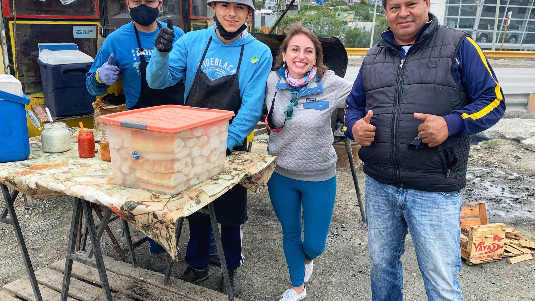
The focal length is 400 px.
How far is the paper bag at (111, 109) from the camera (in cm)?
365.6
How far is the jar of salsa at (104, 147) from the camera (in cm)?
227.3
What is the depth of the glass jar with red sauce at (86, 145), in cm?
230.7
